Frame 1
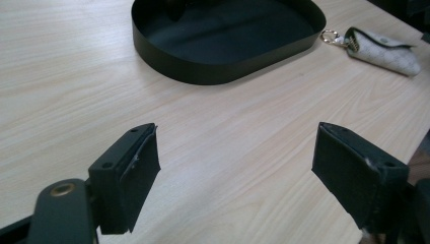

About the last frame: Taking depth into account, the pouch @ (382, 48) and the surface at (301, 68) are 5.7 inches apart.
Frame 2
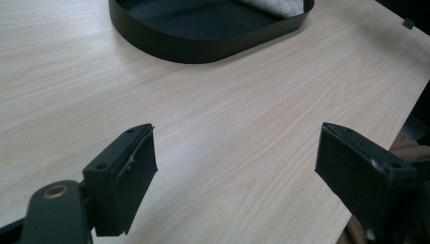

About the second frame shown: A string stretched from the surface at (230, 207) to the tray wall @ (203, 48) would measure 5.6 inches.
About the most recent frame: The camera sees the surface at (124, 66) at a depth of 7.7 inches.
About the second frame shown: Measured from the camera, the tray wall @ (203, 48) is 8.1 inches away.
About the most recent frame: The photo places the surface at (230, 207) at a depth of 6.0 inches.
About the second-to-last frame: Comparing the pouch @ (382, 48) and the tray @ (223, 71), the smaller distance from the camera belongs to the tray.
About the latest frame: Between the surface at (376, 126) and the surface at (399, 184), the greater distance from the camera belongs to the surface at (376, 126).
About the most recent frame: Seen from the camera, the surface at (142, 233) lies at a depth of 5.1 inches.
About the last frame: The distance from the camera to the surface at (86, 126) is 6.2 inches.
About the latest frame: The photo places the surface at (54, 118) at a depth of 6.0 inches.
